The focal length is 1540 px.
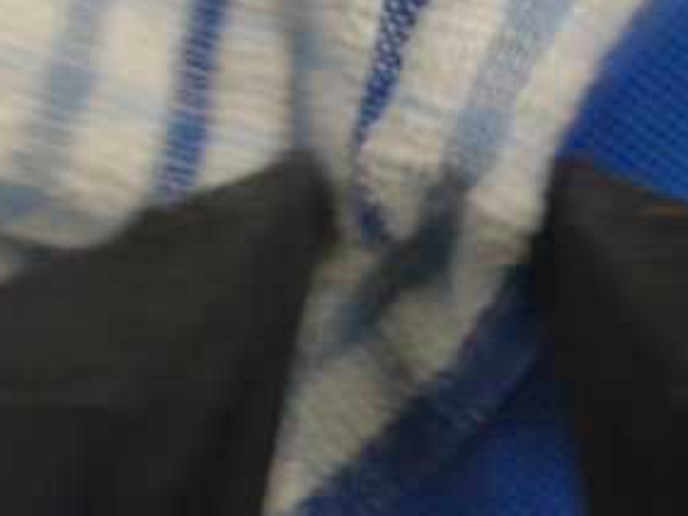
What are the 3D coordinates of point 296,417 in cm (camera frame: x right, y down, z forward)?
(-0.5, 1.7, 16.6)

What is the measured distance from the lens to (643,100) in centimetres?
16.6

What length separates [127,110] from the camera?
0.503 feet

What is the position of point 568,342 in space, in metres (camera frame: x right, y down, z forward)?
(0.021, 0.008, 0.148)

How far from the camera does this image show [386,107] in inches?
5.79

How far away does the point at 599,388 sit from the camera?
0.130 m

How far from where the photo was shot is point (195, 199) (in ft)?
0.465

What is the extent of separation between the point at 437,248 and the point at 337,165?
13 mm

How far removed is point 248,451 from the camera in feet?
0.451

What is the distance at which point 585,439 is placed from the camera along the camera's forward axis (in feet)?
0.459

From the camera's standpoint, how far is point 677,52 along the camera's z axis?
0.165 metres

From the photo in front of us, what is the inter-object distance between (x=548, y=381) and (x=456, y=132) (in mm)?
33

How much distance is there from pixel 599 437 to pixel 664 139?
0.046 meters

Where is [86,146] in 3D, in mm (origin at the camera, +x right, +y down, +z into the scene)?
(-25, -11, 152)

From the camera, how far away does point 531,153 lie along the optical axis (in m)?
0.149

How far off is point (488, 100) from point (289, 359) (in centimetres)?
3.2
